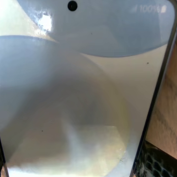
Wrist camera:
How much distance lies between pixel column 132, row 124 and the phone seen at column 71, row 89, point to point?
3.6 cm
i need the depth for the phone seen at column 71, row 89
7.0 cm
depth from camera for pixel column 127, row 138
8.5 cm
How far back from the lens is pixel column 22, row 39?
6.0 cm
Can you estimate how far pixel column 22, row 39 is from pixel column 10, row 111?
3.4 cm
In three-dimensional space, how far apart are pixel column 49, row 130 and pixel column 172, row 161?
5.5 cm
